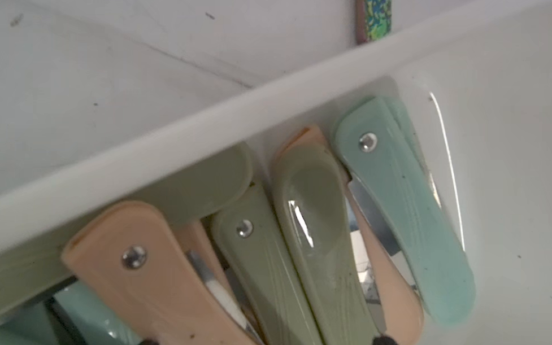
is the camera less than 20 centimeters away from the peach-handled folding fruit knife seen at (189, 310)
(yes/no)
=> Yes
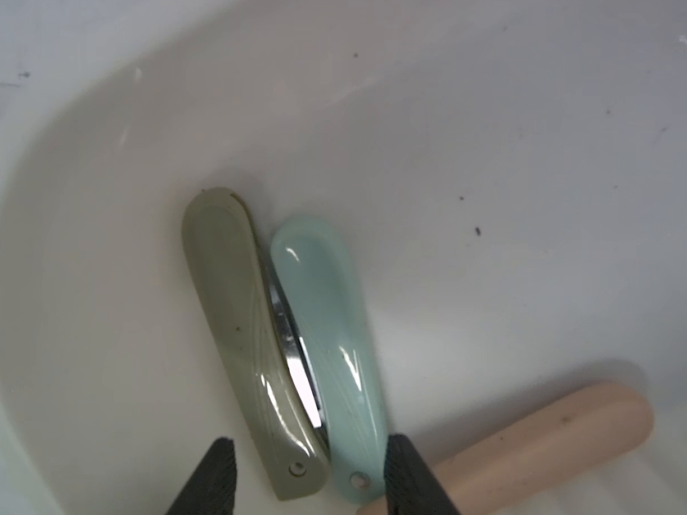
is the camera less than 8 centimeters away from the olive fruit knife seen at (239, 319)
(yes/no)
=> No
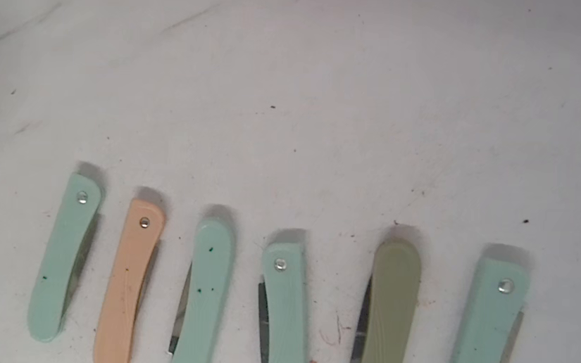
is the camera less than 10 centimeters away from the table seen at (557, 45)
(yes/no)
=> No
